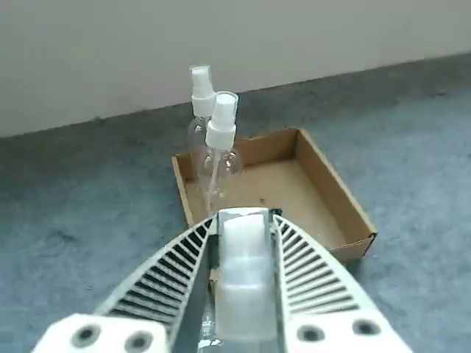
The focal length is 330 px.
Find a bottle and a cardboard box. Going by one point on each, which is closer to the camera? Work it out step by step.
Bottle: pixel (219, 165), depth ≈ 27.8 cm
Cardboard box: pixel (288, 174), depth ≈ 38.2 cm
Compare the depths: 27.8 < 38.2
Answer: bottle
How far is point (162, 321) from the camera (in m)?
0.085
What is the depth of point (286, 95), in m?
0.496
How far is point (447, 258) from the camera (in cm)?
31.1
